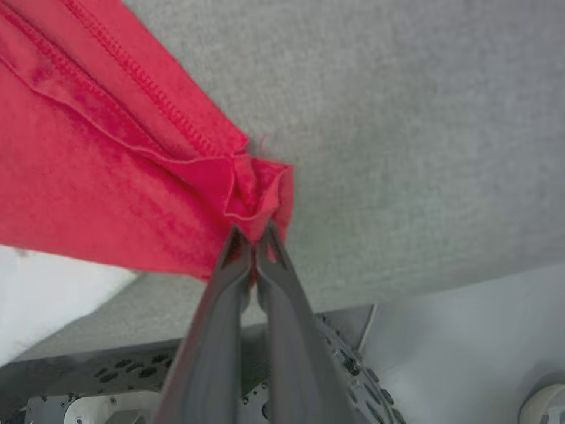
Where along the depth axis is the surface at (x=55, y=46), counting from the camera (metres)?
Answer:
0.099 meters
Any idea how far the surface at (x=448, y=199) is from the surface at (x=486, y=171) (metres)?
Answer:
0.017 meters
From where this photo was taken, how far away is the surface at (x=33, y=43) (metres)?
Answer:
0.098 meters
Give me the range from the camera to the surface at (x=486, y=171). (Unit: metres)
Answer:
0.112 meters
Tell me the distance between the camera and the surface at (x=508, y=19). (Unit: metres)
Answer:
0.103 meters
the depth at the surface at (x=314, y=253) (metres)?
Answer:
0.116 meters
